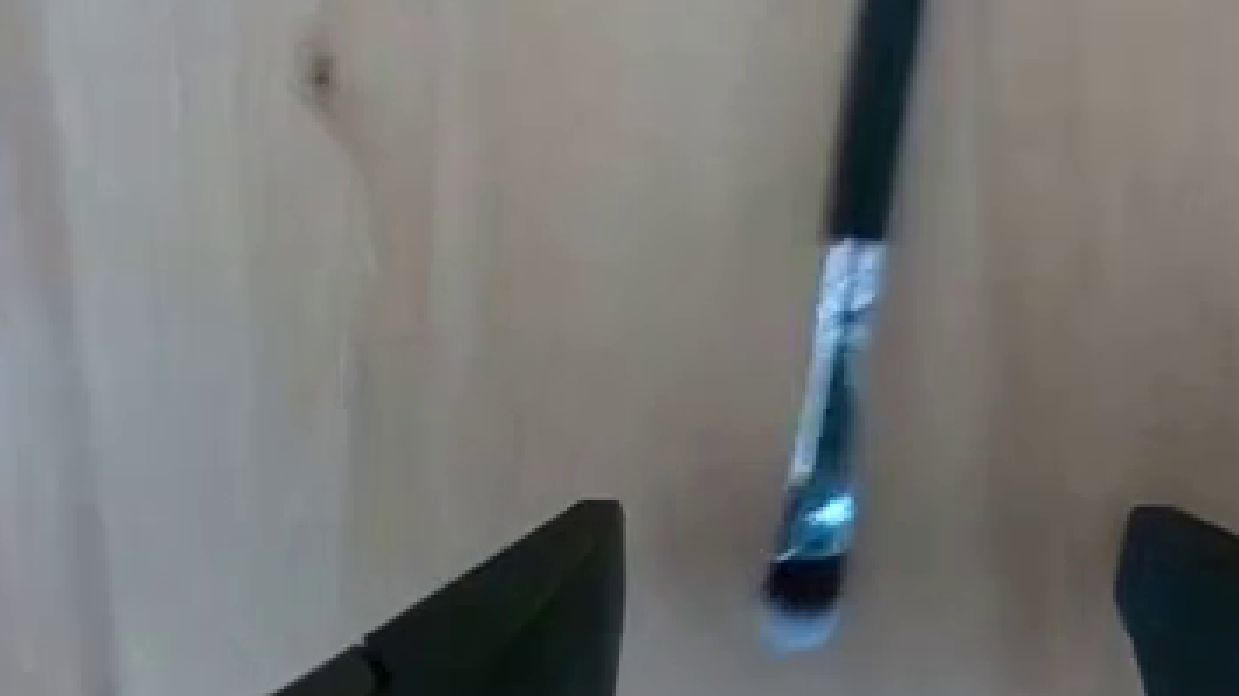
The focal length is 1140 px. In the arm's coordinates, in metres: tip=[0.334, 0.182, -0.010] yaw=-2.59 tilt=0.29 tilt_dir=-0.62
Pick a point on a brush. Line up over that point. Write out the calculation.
Brush: pixel (806, 571)
Going straight down, the gripper lands at: (891, 548)
Gap right in the picture ≈ -0.009 m
Gap up in the picture ≈ -0.003 m
Picture right, in the arm's axes = (cos(yaw), sin(yaw)) = (cos(-2.59), sin(-2.59)) = (-0.852, -0.524)
Picture up, in the arm's axes = (-sin(yaw), cos(yaw)) = (0.524, -0.852)
Move = gap right · picture right + gap up · picture up = -0.009 · (-0.852, -0.524) + (-0.003) · (0.524, -0.852) = (0.006, 0.007) m
Goal = tip + move = (0.334, 0.182) + (0.006, 0.007) = (0.340, 0.189) m
Distance to move = √(0.006² + 0.007²) = 0.009 m
Already lined up (within 0.02 m)? 0.009 < 0.02, so yes
